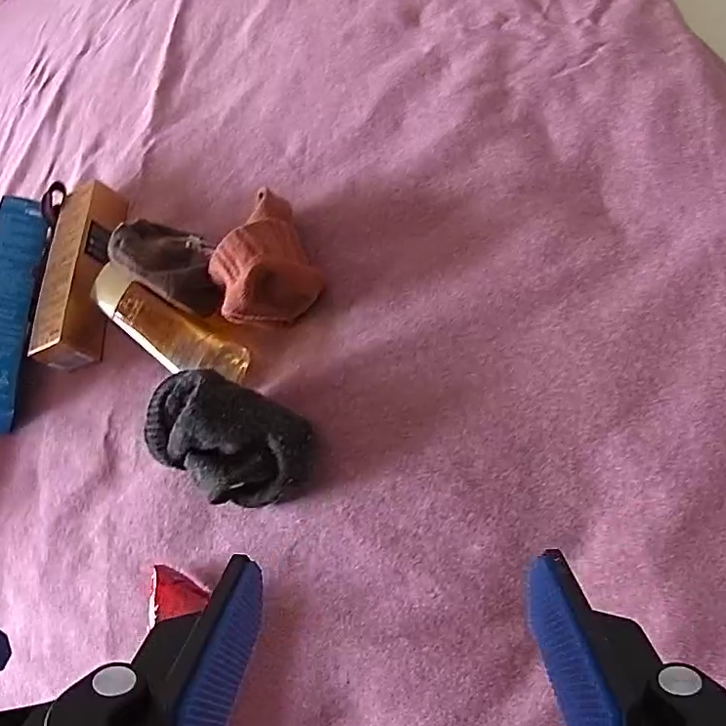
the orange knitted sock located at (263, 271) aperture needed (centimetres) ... 4.4
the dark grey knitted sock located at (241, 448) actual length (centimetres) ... 7.2
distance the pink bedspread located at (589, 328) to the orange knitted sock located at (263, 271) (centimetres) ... 14.0
